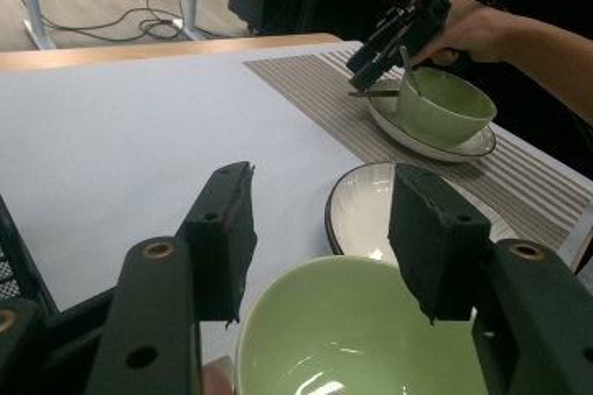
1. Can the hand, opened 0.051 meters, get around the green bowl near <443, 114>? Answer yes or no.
no
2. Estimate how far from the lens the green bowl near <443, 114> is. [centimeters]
39.9 centimeters
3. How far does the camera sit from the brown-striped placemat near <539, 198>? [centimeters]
45.2 centimeters
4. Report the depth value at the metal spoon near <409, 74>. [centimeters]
42.5 centimeters
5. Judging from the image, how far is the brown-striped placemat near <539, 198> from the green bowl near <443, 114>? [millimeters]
180 millimeters
